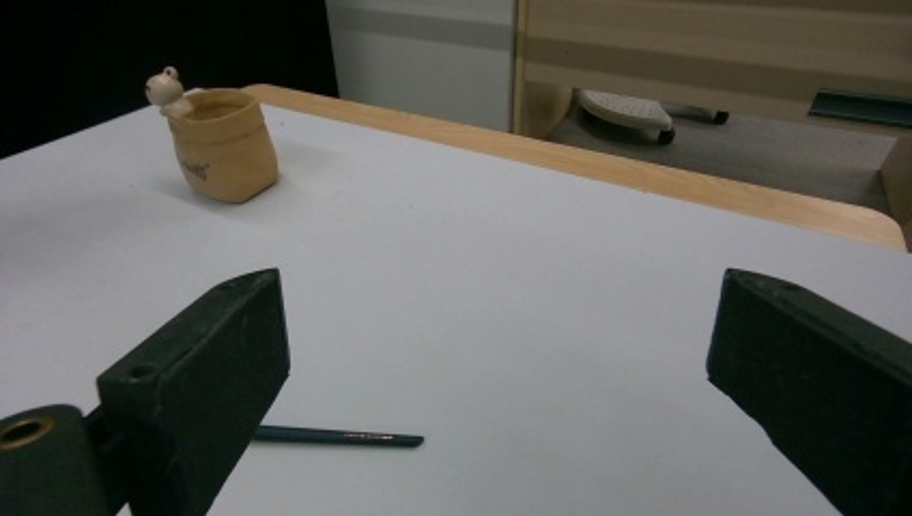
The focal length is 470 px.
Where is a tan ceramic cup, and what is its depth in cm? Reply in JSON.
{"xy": [222, 145], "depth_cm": 37.1}
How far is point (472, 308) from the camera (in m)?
0.297
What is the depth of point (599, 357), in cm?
26.4
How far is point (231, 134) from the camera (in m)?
0.370
